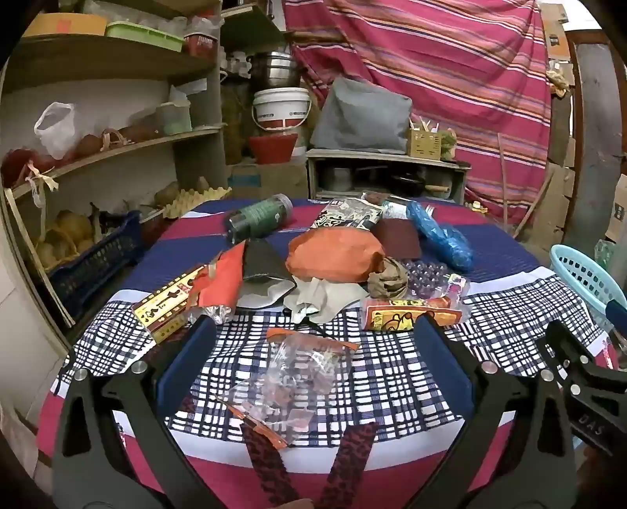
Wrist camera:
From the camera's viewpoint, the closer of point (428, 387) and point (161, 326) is point (428, 387).
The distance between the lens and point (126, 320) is 22.3 centimetres.
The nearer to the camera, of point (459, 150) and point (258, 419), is point (258, 419).
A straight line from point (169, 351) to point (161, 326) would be 17.5 centimetres long.
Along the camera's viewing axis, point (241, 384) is 17.5 centimetres out.
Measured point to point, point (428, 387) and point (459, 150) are 152.3 centimetres apart.
